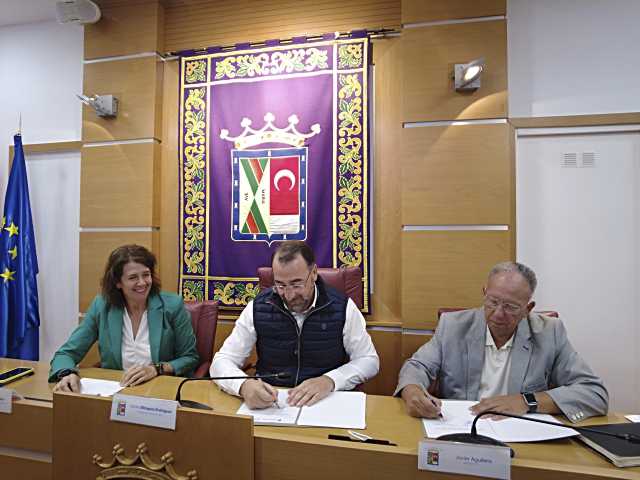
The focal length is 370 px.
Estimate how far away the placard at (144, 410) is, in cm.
108.8
